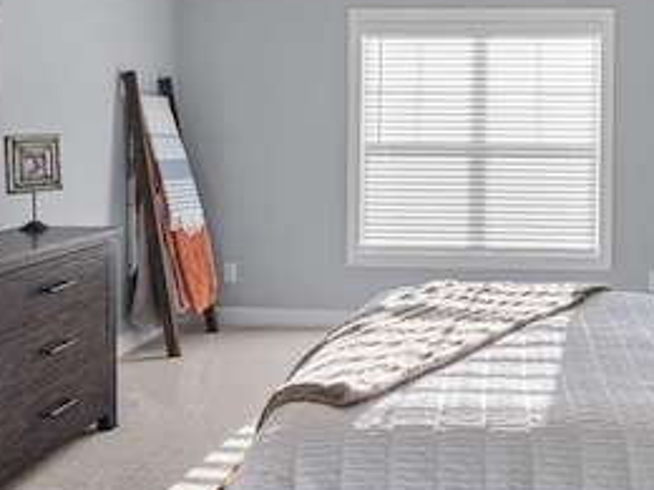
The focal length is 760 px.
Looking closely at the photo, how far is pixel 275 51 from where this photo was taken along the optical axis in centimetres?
505

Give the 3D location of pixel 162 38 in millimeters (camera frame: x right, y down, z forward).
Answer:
(-1003, -1324, 5061)

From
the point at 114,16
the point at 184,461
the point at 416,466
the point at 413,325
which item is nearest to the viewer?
the point at 416,466

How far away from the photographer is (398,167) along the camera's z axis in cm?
502

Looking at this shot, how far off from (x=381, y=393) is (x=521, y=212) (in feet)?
10.2

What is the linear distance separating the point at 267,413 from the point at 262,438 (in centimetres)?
15

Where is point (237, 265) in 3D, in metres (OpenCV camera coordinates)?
(-0.54, 0.11, 5.37)

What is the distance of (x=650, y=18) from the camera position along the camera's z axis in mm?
4331

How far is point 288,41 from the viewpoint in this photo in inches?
197

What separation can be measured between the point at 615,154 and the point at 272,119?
224 centimetres

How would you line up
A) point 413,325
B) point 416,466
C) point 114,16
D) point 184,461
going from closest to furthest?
1. point 416,466
2. point 413,325
3. point 184,461
4. point 114,16

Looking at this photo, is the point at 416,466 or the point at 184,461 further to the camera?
the point at 184,461

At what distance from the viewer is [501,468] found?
1687mm

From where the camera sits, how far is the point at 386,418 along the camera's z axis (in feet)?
6.14

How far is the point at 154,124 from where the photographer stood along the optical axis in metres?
4.83

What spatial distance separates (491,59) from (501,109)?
333 millimetres

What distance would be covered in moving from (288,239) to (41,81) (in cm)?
181

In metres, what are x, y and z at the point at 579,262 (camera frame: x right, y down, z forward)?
(1.62, 0.12, 4.76)

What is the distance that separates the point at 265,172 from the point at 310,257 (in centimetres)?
63

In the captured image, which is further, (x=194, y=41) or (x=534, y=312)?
(x=194, y=41)

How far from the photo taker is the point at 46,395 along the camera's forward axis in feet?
11.3

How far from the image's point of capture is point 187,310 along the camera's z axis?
16.6ft

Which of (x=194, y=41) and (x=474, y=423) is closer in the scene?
(x=474, y=423)
